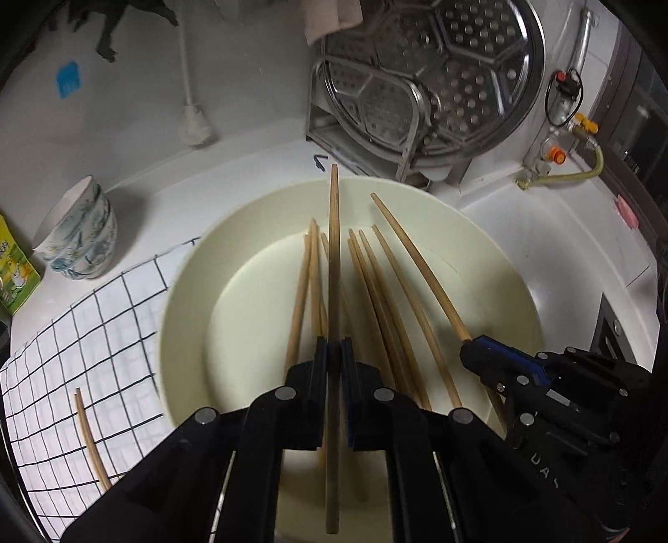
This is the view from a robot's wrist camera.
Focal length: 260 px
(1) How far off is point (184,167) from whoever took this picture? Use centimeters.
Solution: 32.1
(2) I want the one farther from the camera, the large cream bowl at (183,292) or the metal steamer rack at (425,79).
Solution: metal steamer rack
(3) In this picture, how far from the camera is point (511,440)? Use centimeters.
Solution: 6.9
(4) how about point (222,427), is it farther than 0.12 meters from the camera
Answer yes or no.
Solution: No
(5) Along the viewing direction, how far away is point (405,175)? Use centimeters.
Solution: 28.6
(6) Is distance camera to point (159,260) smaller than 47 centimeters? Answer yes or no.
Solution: Yes
